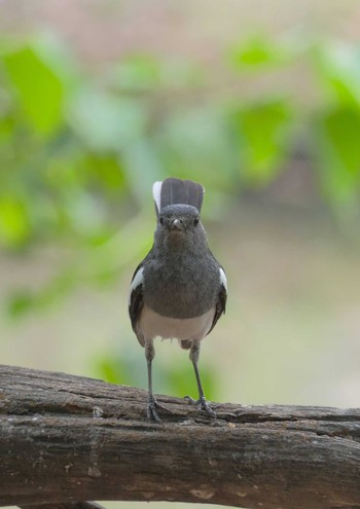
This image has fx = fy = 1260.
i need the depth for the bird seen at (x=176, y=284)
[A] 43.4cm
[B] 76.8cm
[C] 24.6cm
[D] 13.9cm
B
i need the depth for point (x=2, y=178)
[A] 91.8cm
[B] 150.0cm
A
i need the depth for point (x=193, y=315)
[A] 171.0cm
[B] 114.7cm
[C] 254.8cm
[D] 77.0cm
D
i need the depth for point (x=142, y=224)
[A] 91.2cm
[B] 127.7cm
A
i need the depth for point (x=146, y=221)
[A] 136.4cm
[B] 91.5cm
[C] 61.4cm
B
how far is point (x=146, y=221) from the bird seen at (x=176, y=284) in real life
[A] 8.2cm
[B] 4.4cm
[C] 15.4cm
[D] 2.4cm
C
